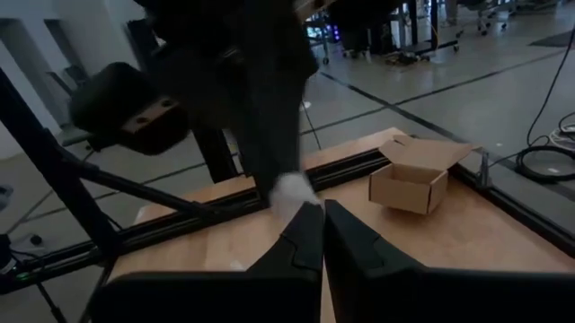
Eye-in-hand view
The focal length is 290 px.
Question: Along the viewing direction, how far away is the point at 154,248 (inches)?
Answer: About 24.3 inches.

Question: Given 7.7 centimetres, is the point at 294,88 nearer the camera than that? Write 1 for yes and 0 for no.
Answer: 0

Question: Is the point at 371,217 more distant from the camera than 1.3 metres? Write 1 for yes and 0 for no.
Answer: 0

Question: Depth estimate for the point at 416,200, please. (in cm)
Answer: Depth: 47.0 centimetres.

